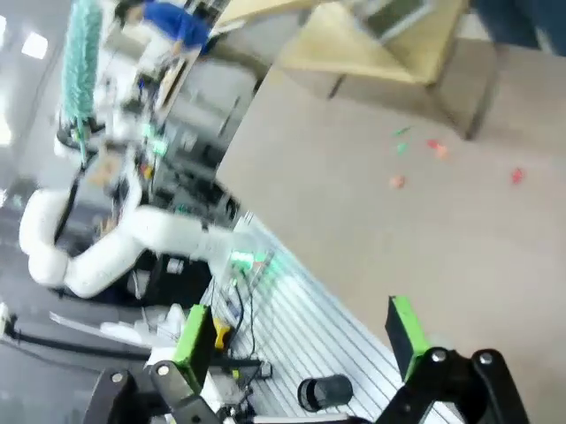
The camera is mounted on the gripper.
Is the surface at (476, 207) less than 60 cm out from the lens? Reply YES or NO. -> YES.
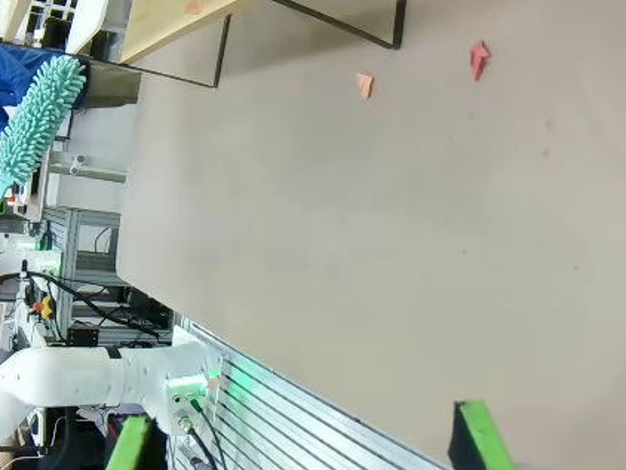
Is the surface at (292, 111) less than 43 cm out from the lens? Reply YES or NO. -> NO.
